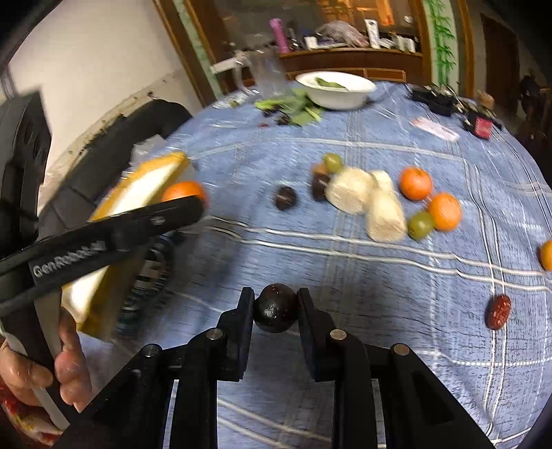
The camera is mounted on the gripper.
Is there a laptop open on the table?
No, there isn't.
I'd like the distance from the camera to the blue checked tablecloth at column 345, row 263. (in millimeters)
163mm
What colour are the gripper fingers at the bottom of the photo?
Black
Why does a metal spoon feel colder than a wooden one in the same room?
Metal conducts heat away from your hand faster than wood does.
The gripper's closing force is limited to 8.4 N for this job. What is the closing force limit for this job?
8.4 N
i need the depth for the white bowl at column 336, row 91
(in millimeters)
285mm
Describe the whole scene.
A table covered with a patterned cloth has several fruit-like items scattered across it, with a bowl and some leaves towards the back. Two dark gripper fingers reach in from the bottom and hold a small dark round item. On the left, a hand is next to a large black device with a tube-shaped part.
